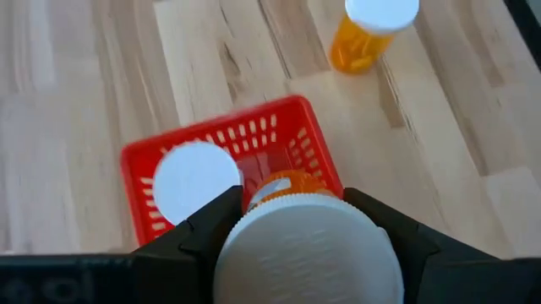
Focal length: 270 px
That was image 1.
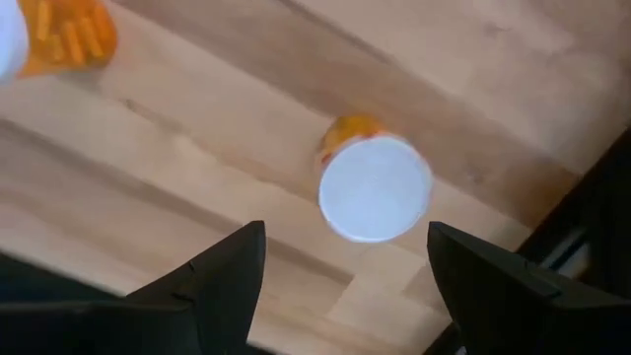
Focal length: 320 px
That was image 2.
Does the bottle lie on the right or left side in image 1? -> right
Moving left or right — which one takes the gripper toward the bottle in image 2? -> left
